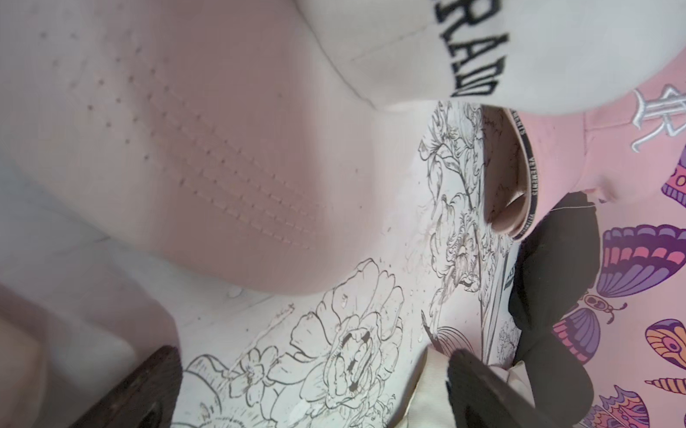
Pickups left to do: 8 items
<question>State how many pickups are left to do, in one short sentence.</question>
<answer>There are 8 items left to pick up.</answer>
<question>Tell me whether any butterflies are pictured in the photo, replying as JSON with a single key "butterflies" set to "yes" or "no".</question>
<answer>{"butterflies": "yes"}</answer>
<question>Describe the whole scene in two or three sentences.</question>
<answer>A close-up, tilted view shows a pale cap with a stitched brim and dark lettering, resting on a white surface printed with line-drawn flowers. Another pink cap sits behind it, next to pink material decorated with purple and orange butterflies. Dark gripper tips show along the bottom edge, near a cream-coloured item.</answer>
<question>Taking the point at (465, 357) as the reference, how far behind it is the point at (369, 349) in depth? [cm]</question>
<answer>8.6 centimetres more distance.</answer>
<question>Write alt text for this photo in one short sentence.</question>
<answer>Caps lie on a floral-patterned surface beside a butterfly design, seen from a gripper's camera.</answer>
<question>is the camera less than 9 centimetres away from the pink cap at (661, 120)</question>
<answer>no</answer>
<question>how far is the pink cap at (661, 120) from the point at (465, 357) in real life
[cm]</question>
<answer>They're about 25.1 centimetres apart.</answer>
